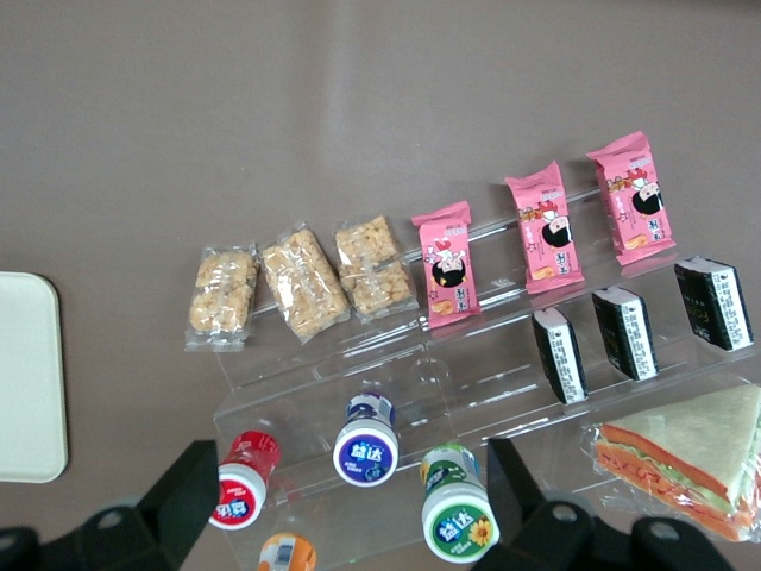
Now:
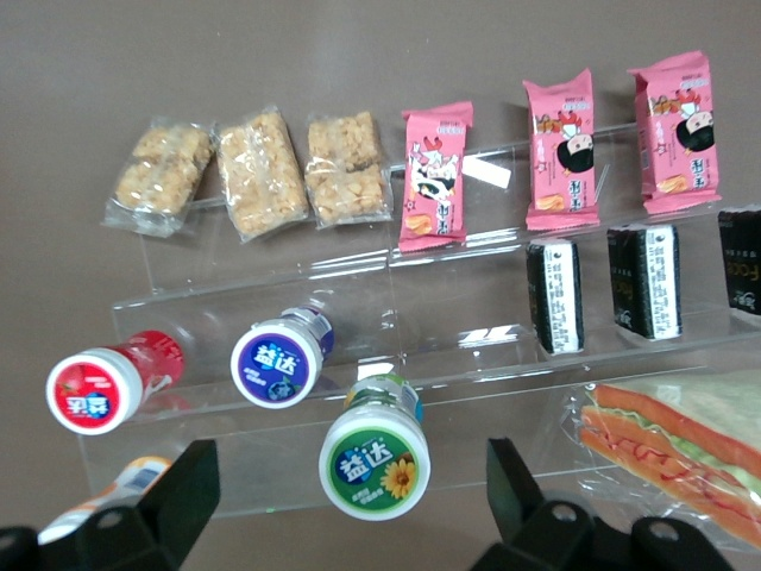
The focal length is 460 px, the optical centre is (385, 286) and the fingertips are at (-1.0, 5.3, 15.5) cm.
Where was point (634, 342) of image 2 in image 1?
[624, 384]
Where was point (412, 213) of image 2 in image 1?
[436, 300]
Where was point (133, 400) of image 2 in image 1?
[262, 498]
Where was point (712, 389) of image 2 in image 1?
[685, 422]
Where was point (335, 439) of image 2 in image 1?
[433, 515]
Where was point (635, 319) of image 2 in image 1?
[623, 366]
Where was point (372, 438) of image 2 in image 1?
[458, 510]
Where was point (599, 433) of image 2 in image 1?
[610, 460]
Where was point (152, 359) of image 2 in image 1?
[261, 458]
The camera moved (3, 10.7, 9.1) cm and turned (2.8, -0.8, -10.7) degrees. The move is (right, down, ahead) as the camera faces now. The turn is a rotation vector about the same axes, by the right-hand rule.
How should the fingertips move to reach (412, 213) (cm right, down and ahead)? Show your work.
In image 1: (436, 300)
Lens distortion: small
With the camera's turn undone = (436, 300) rotated by (-2.8, 0.8, 10.7) degrees = (437, 332)
Parallax in y = 332 − 213 = 119 px
Pixels from centre = 332 − 286 = 46 px
Depth = (focal length × move down − pixels from centre × move ahead) / parallax = (460 × 10.7 − 46 × 9.1) / 119 = (4922 − 418.6) / 119 = 4503.4 / 119 = 37.8 cm
Right of the camera = (x − centre x) × depth / focal length = (412 − 385) × 37.8 / 460 = 2.2 cm
Down from the camera = (y − centre y) × depth / focal length = (213 − 286) × 37.8 / 460 = -6.0 cm
From the fingertips = (right, down, depth) − fingertips = (2.2, -6.0, 37.8) − (-1.0, 5.3, 15.5) = (3.2, -11.3, 22.3) cm
Between the fingers? no
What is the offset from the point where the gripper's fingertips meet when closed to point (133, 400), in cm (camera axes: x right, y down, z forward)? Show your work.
In image 1: (262, 498)
Lens distortion: small
With the camera's turn undone = (262, 498) rotated by (-2.8, 0.8, 10.7) degrees = (226, 498)
Parallax in y = 498 − 400 = 98 px
Pixels from centre = 498 − 286 = 212 px
Depth = (focal length × move down − pixels from centre × move ahead) / parallax = (460 × 10.7 − 212 × 9.1) / 98 = (4922 − 1929.2) / 98 = 2992.8 / 98 = 30.5 cm
Right of the camera ≈ -16.9 cm
Down from the camera ≈ 7.7 cm
From the fingertips = (right, down, depth) − fingertips = (-16.9, 7.7, 30.5) − (-1.0, 5.3, 15.5) = (-15.9, 2.4, 15.0) cm
Between the fingers? no
